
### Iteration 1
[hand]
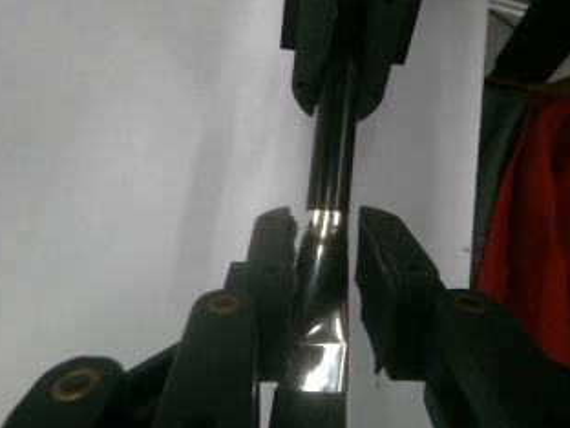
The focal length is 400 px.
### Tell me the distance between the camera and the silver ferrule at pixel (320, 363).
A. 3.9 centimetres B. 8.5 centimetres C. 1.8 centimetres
B. 8.5 centimetres

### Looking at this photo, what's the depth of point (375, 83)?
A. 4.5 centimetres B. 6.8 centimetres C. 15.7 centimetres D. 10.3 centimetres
D. 10.3 centimetres

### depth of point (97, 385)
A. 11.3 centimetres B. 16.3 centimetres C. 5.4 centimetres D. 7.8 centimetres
C. 5.4 centimetres

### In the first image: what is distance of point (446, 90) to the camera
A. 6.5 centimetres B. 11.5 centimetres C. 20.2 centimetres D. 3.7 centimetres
C. 20.2 centimetres


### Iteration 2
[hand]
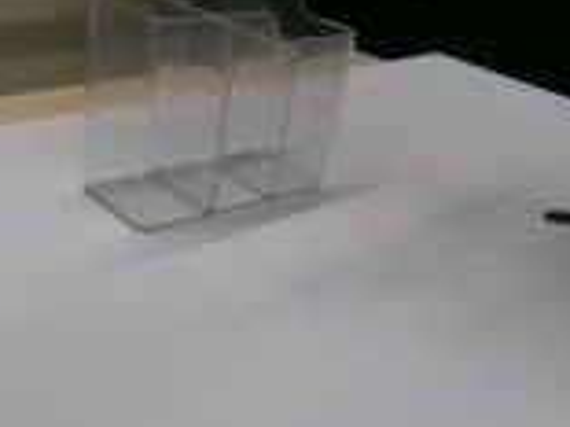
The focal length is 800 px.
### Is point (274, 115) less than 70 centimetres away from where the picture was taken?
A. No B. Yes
B. Yes

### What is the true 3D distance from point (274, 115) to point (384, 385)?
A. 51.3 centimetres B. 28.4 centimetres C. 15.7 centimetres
C. 15.7 centimetres

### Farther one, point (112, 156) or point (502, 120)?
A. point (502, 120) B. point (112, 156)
A. point (502, 120)

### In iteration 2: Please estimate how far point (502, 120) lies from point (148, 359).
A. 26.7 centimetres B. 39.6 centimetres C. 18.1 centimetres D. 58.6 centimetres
B. 39.6 centimetres


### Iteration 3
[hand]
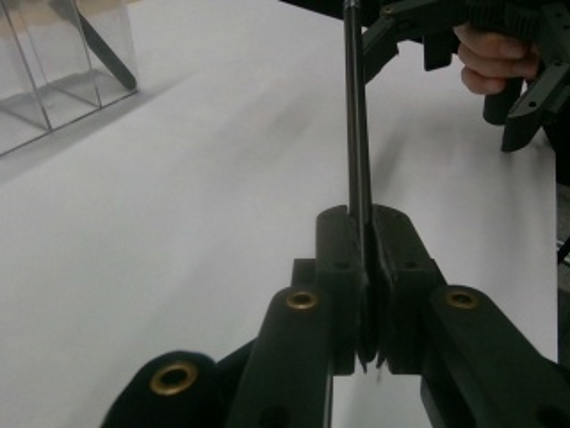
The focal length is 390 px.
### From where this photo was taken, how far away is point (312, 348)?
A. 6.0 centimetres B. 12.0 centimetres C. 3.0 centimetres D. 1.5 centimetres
A. 6.0 centimetres

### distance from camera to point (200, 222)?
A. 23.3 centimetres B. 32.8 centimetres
A. 23.3 centimetres


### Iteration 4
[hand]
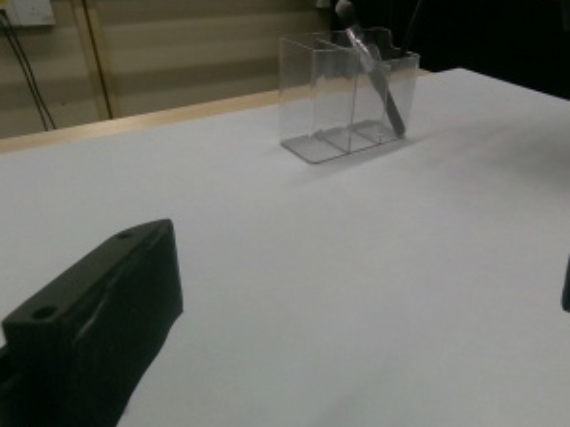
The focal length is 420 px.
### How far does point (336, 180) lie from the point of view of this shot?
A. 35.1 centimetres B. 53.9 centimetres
A. 35.1 centimetres

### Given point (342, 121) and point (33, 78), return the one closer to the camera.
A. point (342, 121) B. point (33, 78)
A. point (342, 121)

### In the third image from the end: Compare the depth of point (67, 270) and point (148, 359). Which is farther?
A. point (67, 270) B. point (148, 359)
A. point (67, 270)

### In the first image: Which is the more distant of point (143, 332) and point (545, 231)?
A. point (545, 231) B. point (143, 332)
A. point (545, 231)

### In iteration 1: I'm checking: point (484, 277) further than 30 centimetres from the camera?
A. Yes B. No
B. No

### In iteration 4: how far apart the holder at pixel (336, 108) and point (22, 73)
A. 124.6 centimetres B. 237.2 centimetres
A. 124.6 centimetres

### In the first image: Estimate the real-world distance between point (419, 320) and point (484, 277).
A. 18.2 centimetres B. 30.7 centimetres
A. 18.2 centimetres

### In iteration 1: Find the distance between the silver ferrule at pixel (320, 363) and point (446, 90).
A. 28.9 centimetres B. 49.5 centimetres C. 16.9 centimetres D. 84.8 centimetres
C. 16.9 centimetres

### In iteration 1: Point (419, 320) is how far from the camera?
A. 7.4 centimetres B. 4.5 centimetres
A. 7.4 centimetres

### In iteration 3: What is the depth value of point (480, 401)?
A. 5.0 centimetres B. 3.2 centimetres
A. 5.0 centimetres

